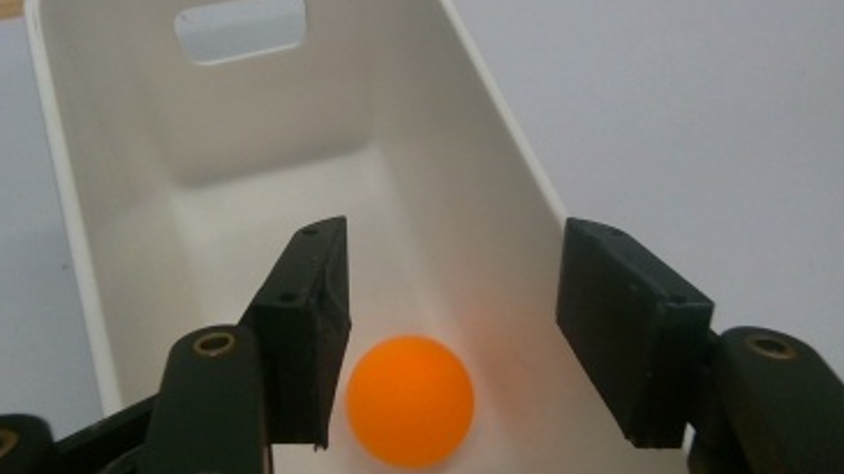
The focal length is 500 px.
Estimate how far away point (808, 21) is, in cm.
29.2
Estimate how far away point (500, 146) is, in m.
0.122
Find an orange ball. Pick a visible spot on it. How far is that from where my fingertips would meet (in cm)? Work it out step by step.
Where the fingertips would meet: at (449, 261), depth ≈ 11.2 cm
Orange ball: at (410, 401), depth ≈ 17.2 cm
Forward = object depth - fingertip depth = 17.2 - 11.2 = 6.0 cm
Right of the fingertips ≈ -0.8 cm
Down from the fingertips ≈ 4.9 cm
Straight-line distance = sqrt(forward^2 + right^2 + down^2) = sqrt(6.0^2 + (-0.8)^2 + 4.9^2) = 7.8 cm
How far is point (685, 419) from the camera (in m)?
0.074
